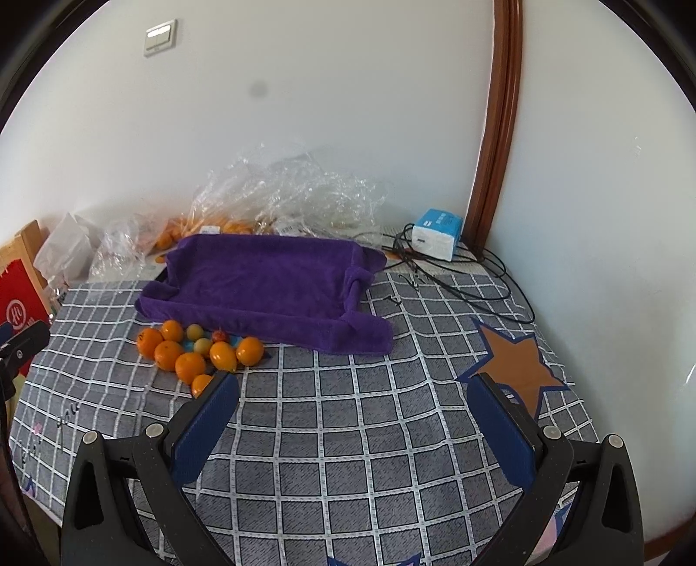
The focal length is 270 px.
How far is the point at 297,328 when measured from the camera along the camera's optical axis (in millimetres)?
319

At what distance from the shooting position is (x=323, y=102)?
457mm

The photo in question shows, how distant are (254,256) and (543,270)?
1.844 feet

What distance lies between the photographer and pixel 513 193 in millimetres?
504

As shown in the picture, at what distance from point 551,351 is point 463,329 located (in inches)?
7.72

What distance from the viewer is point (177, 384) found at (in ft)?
0.85

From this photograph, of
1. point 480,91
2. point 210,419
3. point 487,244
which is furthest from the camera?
point 487,244

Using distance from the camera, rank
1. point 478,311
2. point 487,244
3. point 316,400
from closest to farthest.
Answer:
point 316,400 → point 478,311 → point 487,244

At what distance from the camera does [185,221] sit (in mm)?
510

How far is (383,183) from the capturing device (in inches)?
20.35

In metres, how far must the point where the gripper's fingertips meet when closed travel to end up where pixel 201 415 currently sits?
0.08

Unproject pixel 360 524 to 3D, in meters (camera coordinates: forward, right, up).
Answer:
(0.174, 0.007, -0.201)

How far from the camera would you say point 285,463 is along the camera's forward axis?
210 mm

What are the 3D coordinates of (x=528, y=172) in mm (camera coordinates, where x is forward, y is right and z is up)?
(442, 377, 266)

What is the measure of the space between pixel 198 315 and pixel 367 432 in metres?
0.26

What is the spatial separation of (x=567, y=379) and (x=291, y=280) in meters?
0.48

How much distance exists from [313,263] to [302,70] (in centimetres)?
41.5

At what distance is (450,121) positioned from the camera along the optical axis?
19.67 inches

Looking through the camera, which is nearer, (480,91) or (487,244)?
(480,91)

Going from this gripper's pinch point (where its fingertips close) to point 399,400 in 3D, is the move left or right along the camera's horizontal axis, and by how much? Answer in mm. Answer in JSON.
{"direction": "right", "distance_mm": 50}

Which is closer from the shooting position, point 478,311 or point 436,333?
point 436,333

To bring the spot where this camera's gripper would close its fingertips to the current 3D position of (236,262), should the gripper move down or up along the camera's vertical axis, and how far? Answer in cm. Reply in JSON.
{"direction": "up", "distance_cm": 9.8}

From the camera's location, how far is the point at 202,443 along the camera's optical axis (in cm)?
7.0

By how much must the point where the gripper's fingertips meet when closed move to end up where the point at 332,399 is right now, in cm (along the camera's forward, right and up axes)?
(14.7, -2.3, -7.5)

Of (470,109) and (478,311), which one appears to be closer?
(478,311)

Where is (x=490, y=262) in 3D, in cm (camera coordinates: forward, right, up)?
(56.0, 31.7, 7.8)

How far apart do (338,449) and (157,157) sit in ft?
2.29
